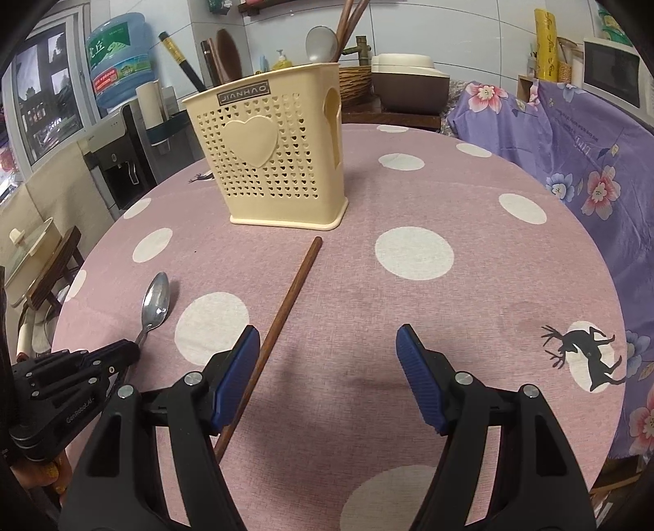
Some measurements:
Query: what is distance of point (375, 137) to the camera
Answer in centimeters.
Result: It's 44.9 cm away.
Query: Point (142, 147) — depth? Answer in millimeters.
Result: About 631 mm.
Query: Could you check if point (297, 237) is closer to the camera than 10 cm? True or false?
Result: False
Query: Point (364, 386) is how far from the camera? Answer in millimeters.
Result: Looks like 138 mm.
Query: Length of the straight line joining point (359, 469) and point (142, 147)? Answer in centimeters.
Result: About 99.7 cm.
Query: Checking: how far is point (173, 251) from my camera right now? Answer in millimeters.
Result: I'd estimate 260 mm.
